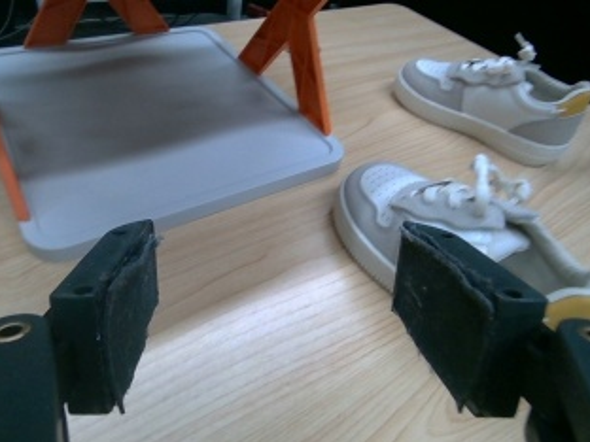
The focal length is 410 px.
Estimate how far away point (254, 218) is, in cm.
28.6
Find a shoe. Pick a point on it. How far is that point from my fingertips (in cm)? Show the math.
Where the fingertips would meet: at (273, 254), depth: about 11.4 cm
Shoe: at (490, 99), depth: about 35.5 cm
Forward = object depth - fingertip depth = 35.5 - 11.4 = 24.1 cm
Right of the fingertips: about 21.0 cm
Down from the fingertips: about -11.9 cm
Total distance = sqrt(forward^2 + right^2 + down^2) = sqrt(24.1^2 + 21.0^2 + (-11.9)^2) = 34.1 cm
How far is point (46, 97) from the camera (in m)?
0.34
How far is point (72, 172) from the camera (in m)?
0.28
